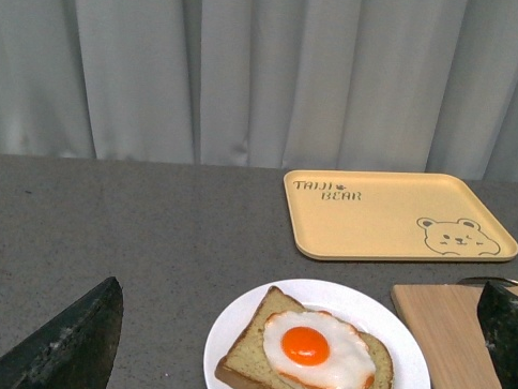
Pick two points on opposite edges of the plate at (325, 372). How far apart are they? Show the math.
True span ≈ 19.7 cm
Edge pixels: (204, 372), (427, 372)
Span in pixels = 427 - 204 = 223 px
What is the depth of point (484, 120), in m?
0.708
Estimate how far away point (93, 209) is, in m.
0.618
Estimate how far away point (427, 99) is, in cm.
68.6
